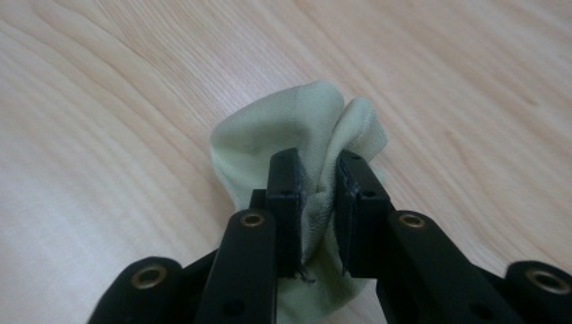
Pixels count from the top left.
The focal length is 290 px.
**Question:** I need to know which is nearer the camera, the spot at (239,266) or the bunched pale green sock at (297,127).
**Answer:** The spot at (239,266).

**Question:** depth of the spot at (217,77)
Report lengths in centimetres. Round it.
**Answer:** 15 cm.

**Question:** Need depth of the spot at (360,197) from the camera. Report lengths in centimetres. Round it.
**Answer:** 7 cm.

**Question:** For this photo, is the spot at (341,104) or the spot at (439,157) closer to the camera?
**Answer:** The spot at (341,104).

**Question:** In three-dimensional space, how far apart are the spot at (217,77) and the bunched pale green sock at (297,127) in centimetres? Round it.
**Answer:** 7 cm.

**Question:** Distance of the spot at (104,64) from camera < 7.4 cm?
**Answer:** No.

